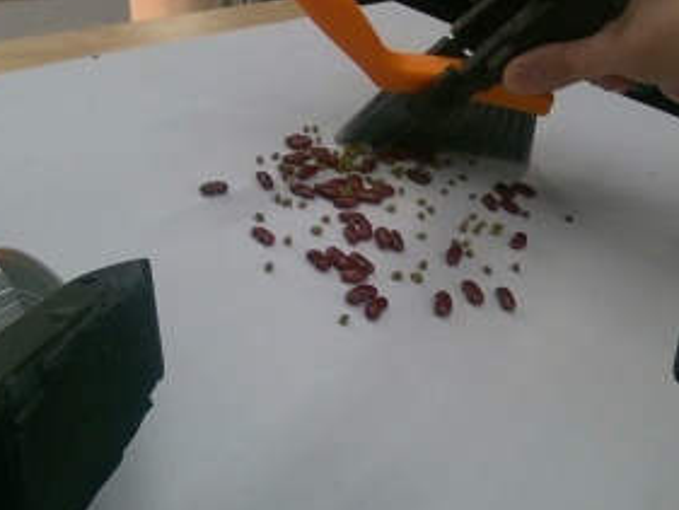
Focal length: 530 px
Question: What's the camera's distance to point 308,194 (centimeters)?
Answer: 30.9

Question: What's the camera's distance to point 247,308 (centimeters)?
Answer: 23.6

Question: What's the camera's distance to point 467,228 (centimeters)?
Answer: 30.8

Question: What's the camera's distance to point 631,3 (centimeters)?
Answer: 25.9

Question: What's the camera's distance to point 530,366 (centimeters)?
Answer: 23.4

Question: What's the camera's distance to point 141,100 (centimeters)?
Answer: 37.0

